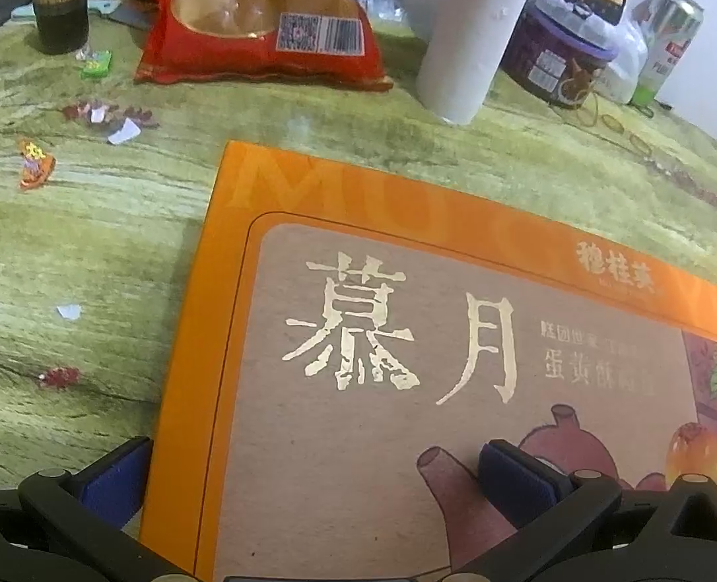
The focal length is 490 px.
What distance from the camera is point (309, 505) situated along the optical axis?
126 mm

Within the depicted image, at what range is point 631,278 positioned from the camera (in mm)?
218

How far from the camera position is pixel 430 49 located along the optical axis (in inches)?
13.79

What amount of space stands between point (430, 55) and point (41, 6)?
30.6cm

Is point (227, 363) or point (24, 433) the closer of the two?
point (227, 363)

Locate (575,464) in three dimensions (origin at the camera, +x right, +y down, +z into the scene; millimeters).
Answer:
(79, 61, 159)

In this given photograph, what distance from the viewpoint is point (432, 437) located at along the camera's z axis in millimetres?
147

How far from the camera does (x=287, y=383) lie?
0.142 metres

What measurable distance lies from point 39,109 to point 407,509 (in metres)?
0.338

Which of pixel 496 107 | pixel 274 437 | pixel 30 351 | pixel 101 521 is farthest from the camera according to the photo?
pixel 496 107

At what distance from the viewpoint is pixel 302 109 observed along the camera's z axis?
0.333 metres

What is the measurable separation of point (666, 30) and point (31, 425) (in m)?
0.673

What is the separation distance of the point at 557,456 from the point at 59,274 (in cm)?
23.6

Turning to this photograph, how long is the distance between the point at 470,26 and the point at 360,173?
7.75 inches

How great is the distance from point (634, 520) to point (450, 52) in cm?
33.3

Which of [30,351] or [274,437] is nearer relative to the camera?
[274,437]

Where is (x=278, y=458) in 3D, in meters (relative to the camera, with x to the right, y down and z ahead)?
(-0.022, 0.046, 0.130)

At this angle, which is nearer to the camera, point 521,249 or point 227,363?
point 227,363

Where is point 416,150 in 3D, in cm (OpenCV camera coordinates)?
(4.1, -9.8, 33.5)

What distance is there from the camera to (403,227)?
0.605 ft

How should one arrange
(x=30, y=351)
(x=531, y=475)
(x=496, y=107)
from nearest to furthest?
(x=531, y=475) → (x=30, y=351) → (x=496, y=107)

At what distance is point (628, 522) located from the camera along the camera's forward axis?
3.22 inches

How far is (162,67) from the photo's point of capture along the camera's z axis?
311 millimetres
